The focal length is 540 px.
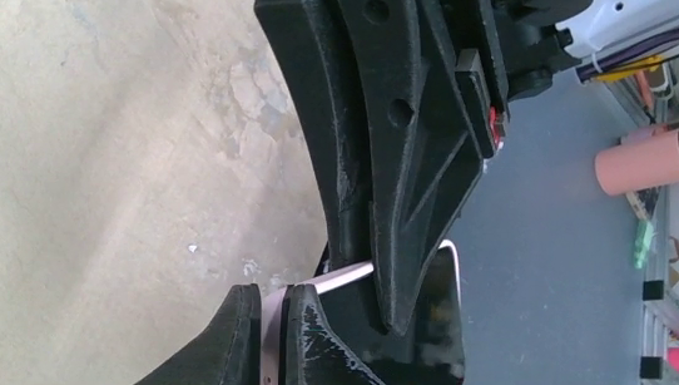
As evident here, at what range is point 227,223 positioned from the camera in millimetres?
371

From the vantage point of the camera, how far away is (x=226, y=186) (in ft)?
1.24

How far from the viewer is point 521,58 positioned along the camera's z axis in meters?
0.43

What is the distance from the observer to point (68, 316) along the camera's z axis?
28.9 centimetres

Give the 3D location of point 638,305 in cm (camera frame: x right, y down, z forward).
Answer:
(41.4, 15.7, 76.7)

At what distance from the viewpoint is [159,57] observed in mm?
365

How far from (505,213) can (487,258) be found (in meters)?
0.07

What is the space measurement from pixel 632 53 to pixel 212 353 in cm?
73.2

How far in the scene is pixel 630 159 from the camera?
0.74m

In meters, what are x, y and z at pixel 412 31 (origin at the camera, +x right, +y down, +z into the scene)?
(0.021, -0.046, 0.158)

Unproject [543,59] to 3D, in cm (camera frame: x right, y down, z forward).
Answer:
(15.7, -10.3, 43.0)

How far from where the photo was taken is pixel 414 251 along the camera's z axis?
0.20 m

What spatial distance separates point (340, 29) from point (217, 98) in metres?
0.23

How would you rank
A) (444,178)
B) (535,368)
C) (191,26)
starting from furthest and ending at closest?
(535,368) → (191,26) → (444,178)

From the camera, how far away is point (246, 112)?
40.4cm

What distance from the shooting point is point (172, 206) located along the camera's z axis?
0.35 meters

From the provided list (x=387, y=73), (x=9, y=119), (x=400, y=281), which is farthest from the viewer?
(x=9, y=119)

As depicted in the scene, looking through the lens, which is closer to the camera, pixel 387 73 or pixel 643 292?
pixel 387 73

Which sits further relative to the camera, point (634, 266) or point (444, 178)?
point (634, 266)

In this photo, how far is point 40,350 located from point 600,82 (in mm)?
832

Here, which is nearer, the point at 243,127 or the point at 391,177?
the point at 391,177

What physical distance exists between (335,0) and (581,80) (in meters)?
0.73

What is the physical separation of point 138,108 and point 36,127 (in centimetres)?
6.5
